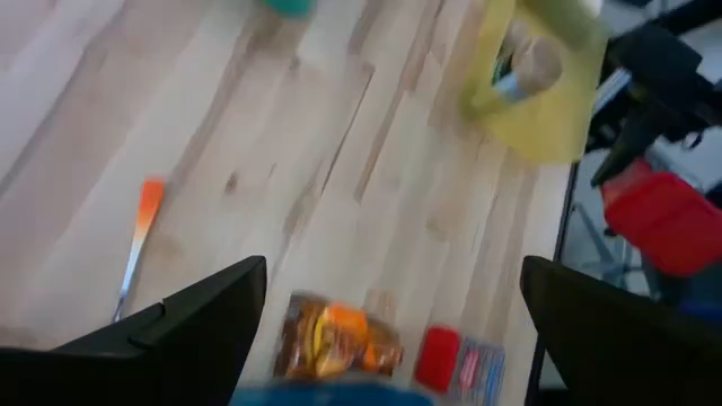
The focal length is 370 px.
- EE vertical move in image to aim at the red lid at column 434, row 364: Down.
- the red lid at column 434, row 364 left-right offset from the fingertips: 2.5 inches to the right.
- forward distance from the fingertips along the gripper's axis to the red lid at column 434, row 364: 8.2 inches.
